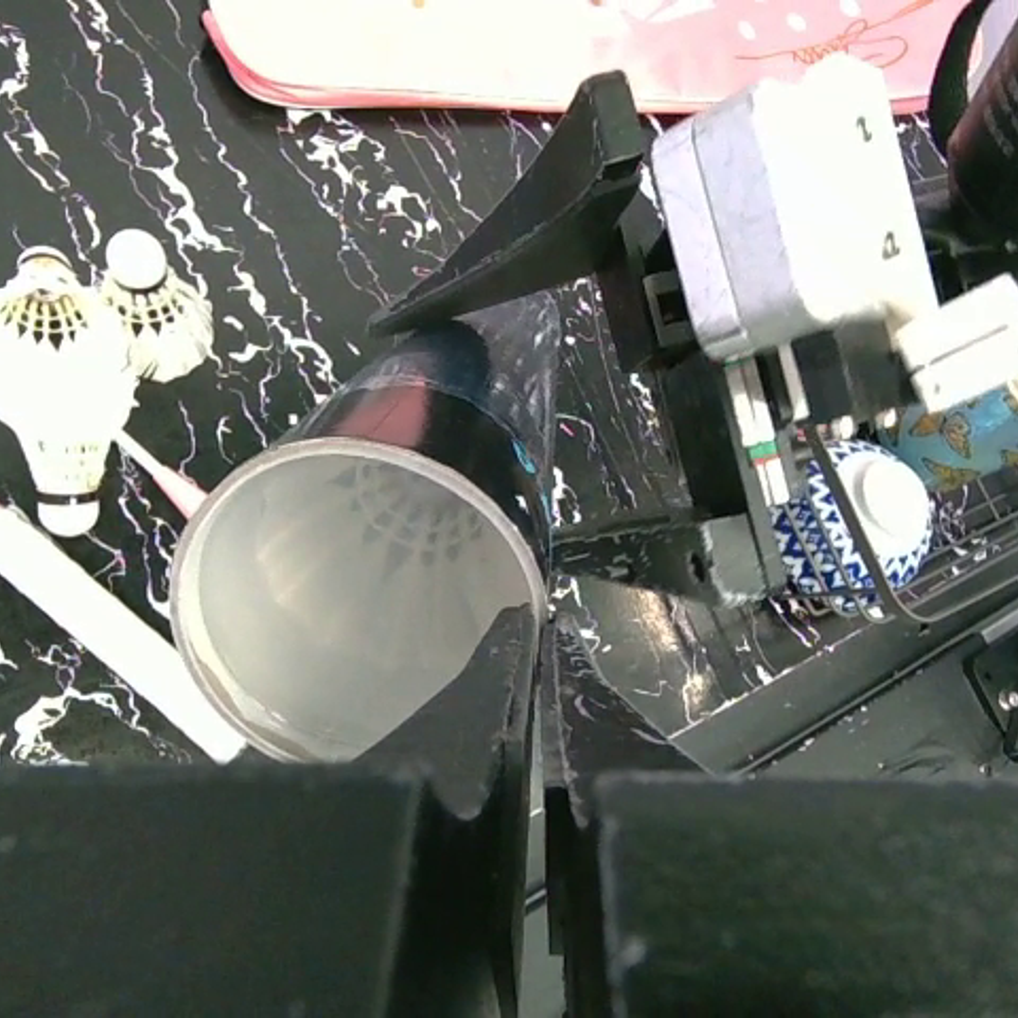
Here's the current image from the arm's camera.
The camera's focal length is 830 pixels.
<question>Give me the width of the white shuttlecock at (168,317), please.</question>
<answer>about 1.6 in</answer>
